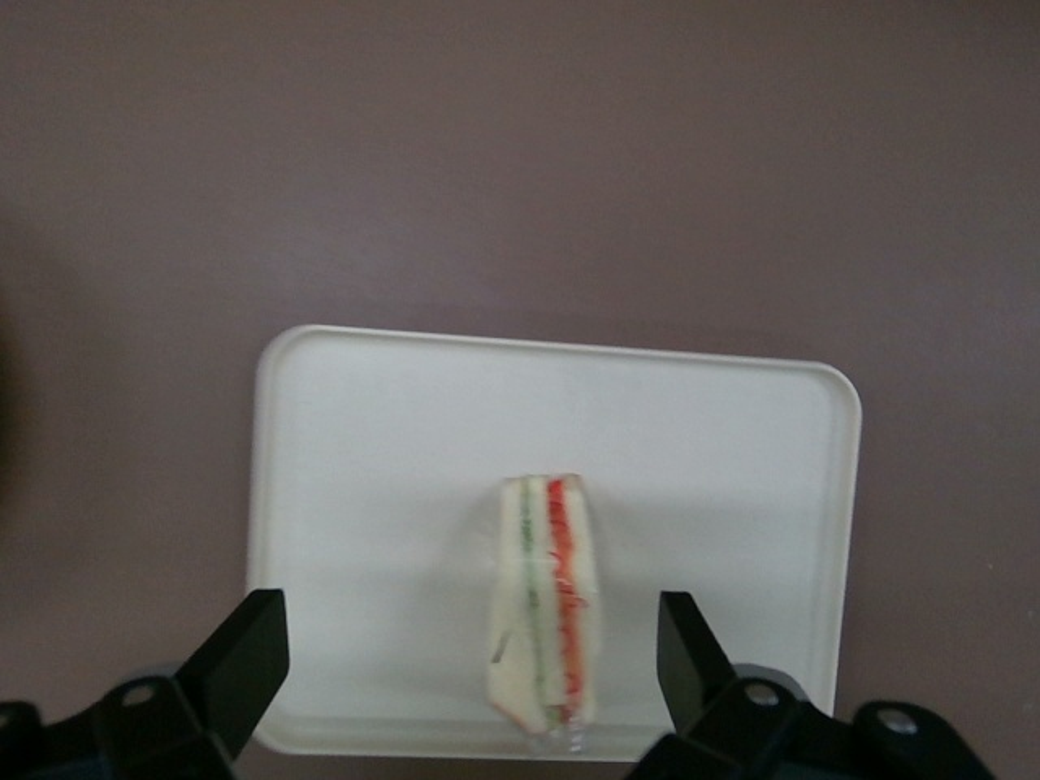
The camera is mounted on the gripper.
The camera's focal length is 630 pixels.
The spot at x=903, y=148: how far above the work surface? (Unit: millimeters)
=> Its height is 0 millimeters.
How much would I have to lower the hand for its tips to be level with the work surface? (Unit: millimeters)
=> The tips are 238 millimeters up.
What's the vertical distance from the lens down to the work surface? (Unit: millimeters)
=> It's 400 millimeters up.
